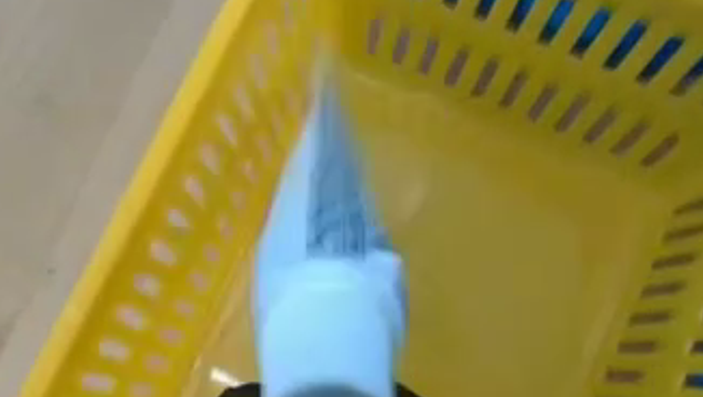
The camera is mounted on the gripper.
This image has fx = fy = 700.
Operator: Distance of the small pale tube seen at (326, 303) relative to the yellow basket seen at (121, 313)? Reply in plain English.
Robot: ~56mm
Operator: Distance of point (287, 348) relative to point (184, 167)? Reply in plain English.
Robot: ~57mm
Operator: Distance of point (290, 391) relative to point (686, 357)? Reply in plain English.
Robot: ~94mm
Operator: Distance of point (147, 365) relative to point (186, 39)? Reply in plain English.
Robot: ~91mm
